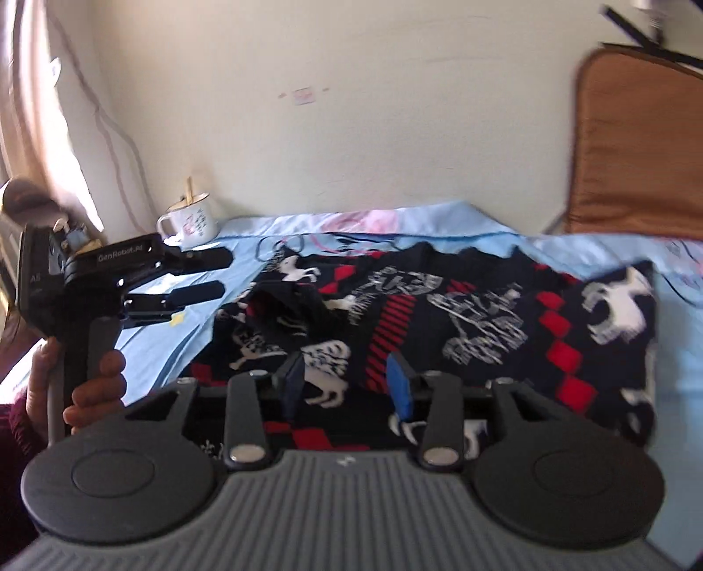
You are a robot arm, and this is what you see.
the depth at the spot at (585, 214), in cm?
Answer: Approximately 32.0 cm.
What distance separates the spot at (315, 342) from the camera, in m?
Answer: Approximately 0.244 m.
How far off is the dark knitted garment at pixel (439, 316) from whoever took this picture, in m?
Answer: Approximately 0.236 m.
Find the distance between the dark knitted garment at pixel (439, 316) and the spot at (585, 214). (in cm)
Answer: Approximately 26.8 cm.
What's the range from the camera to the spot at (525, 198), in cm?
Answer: Approximately 36.7 cm.
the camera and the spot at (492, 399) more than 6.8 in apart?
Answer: No.
